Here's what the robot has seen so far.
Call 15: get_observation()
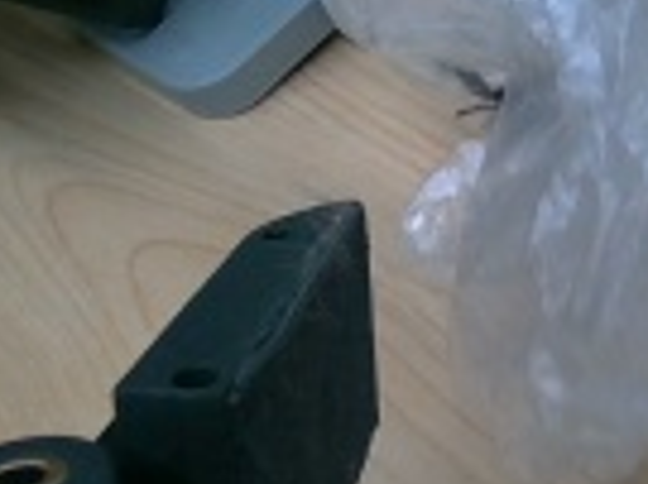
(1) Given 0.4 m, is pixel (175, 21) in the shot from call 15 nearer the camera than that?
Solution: yes
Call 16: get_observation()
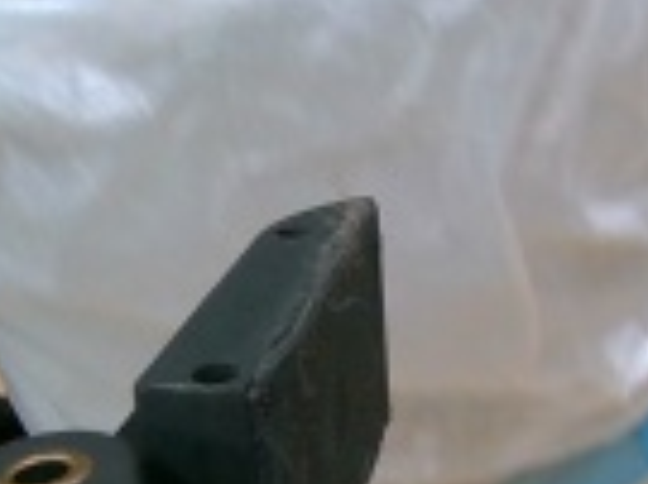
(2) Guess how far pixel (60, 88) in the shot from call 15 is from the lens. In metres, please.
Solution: approx. 0.260 m
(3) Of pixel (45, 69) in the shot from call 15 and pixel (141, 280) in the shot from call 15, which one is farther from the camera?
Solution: pixel (45, 69) in the shot from call 15
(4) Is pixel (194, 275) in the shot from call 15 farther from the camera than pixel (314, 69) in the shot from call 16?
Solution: yes
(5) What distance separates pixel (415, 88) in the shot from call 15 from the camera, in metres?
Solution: approx. 0.225 m
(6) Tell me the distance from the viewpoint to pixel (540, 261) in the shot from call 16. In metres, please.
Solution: approx. 0.177 m
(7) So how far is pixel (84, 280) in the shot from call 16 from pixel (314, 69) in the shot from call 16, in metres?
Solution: approx. 0.049 m
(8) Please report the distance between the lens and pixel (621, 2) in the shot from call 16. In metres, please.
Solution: approx. 0.162 m
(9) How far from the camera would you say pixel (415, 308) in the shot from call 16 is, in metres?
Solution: approx. 0.169 m
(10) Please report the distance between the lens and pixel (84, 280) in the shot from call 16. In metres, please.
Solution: approx. 0.168 m
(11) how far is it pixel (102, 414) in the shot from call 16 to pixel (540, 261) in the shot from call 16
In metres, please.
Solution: approx. 0.082 m
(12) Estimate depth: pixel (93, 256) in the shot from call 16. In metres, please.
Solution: approx. 0.164 m
